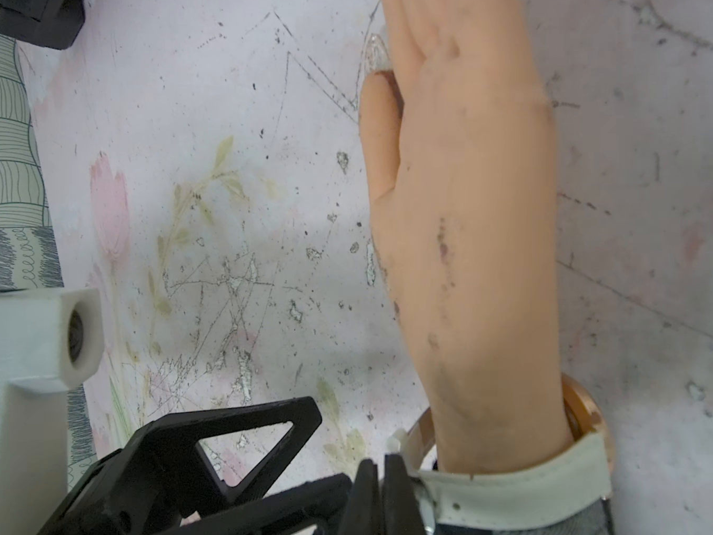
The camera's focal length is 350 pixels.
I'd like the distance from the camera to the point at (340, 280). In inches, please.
7.3

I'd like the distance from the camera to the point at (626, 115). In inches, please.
4.0

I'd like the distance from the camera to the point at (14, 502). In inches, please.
4.3

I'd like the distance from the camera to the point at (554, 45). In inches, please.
4.4

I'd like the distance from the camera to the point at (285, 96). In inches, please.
7.8

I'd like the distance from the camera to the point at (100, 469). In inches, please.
6.1

